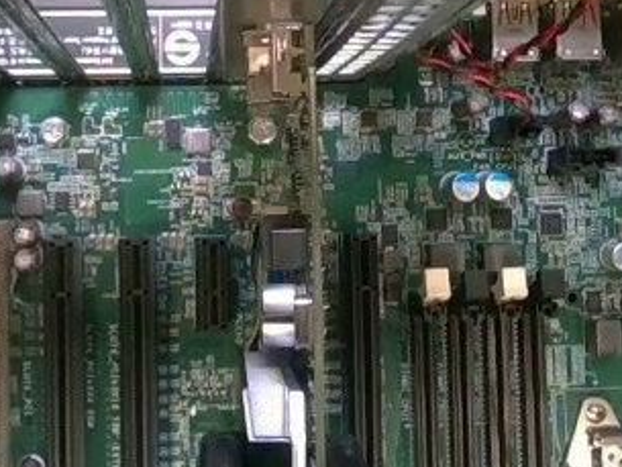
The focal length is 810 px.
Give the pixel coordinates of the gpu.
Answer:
(280, 284)

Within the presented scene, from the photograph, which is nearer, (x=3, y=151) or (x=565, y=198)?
(x=3, y=151)

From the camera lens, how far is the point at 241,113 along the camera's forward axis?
22.7 centimetres

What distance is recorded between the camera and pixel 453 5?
0.471ft

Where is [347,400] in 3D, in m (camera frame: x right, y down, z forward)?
(0.010, 0.046, 0.230)

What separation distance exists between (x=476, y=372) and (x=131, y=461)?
3.90 inches

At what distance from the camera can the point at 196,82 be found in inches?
8.81

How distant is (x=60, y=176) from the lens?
219 mm

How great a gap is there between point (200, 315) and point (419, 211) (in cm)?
6.9

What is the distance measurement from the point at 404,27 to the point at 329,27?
0.050ft

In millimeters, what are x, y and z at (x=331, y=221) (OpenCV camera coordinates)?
(5, -4, 231)

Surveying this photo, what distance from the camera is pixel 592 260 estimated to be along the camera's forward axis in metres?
0.243

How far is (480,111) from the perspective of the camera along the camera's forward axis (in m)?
0.233

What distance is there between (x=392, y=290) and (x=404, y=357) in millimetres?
19

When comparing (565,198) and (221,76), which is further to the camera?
(565,198)

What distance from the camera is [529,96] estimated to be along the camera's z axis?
0.236 m

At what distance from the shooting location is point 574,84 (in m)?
0.239

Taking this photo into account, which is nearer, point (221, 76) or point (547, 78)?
point (221, 76)
